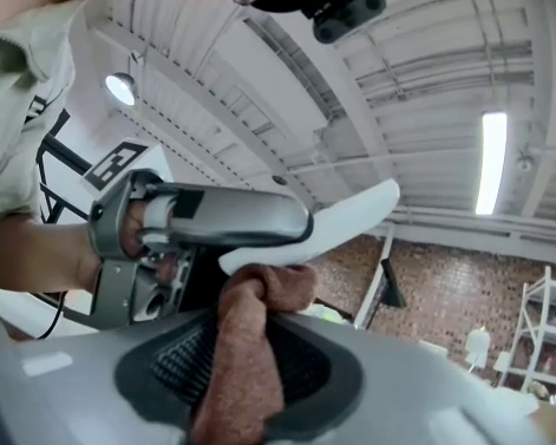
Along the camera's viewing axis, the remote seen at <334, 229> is 0.4 ft out.
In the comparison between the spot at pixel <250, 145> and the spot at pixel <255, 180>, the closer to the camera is the spot at pixel <250, 145>.
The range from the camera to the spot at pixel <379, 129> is 6.4 ft.
